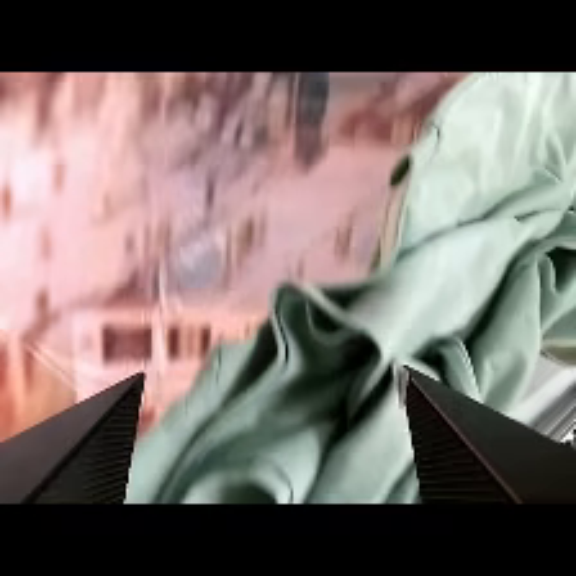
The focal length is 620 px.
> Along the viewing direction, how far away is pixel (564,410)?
775 millimeters
